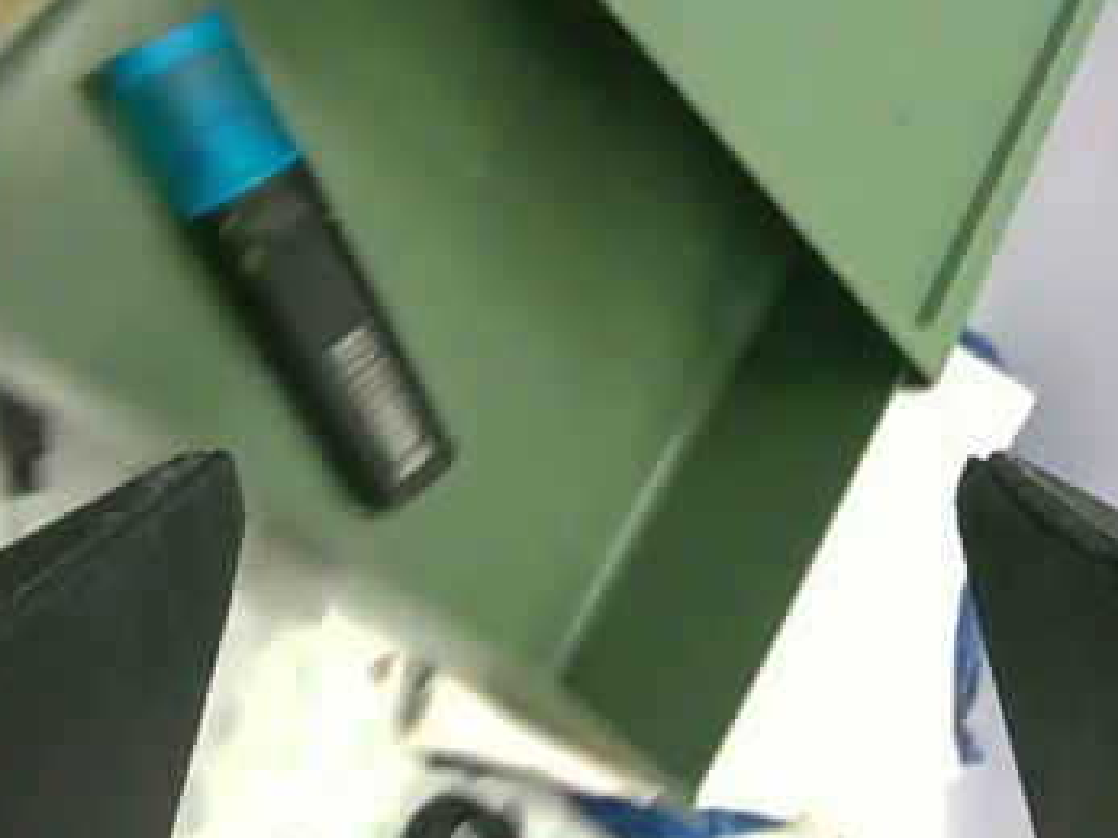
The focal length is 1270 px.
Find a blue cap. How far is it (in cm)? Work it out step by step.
Location: (198, 111)
Opposite edges: (159, 37), (240, 194)
Apparent span = sqrt((240 - 159)^2 + (194 - 37)^2) = 177 px
Physical span ≈ 3.2 cm
Distance from the camera = focal length * physical span / apparent span = 1270 * 3.2 / 177 = 23.0 cm
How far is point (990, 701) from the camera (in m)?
0.62
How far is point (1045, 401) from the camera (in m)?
0.63
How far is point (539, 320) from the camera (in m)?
0.30
